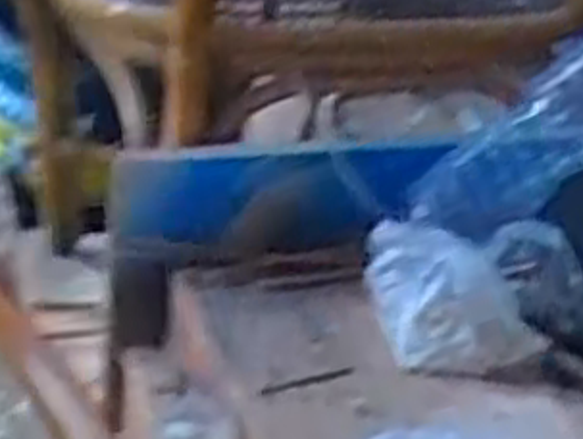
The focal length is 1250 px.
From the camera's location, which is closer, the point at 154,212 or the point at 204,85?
the point at 154,212

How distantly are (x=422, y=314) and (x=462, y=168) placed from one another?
140 millimetres

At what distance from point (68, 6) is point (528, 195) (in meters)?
0.45

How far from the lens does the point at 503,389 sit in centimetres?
81.8

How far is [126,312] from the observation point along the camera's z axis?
907 mm

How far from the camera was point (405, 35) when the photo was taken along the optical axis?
1.08 metres

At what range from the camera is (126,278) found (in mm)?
880

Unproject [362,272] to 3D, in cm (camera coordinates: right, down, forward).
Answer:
(5.1, 3.8, 88.7)

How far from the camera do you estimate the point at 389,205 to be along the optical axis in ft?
3.04

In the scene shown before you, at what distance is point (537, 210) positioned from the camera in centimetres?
92.7

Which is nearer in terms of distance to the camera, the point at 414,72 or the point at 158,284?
the point at 158,284

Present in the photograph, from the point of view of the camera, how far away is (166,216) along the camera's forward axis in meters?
0.87

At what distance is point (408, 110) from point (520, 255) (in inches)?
19.95

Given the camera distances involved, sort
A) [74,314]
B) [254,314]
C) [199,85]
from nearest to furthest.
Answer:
[254,314] → [199,85] → [74,314]

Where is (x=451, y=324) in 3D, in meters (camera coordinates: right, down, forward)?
(0.107, 0.071, 0.840)

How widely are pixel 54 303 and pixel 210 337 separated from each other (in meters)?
0.62

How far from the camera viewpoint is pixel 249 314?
84.8 centimetres

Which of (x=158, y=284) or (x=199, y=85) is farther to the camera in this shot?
(x=199, y=85)

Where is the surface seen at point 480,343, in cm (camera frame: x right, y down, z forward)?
(12.6, 8.3, 83.5)

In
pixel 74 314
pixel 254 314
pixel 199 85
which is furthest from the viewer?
pixel 74 314

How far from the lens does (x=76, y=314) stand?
139.8 cm

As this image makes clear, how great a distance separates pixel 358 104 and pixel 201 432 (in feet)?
1.98

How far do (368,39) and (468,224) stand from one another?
0.762 feet
